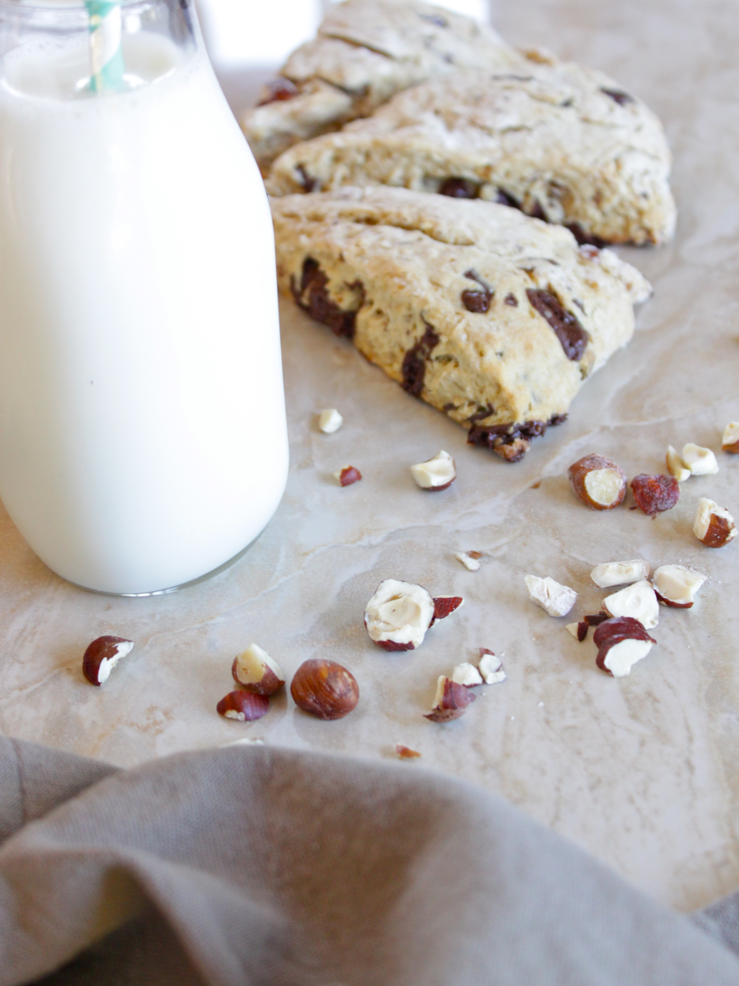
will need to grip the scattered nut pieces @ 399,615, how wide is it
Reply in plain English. Best guess: 14 mm.
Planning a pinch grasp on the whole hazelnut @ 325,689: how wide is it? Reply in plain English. About 13 mm.
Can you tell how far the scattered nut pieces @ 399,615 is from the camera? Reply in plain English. About 287 mm.
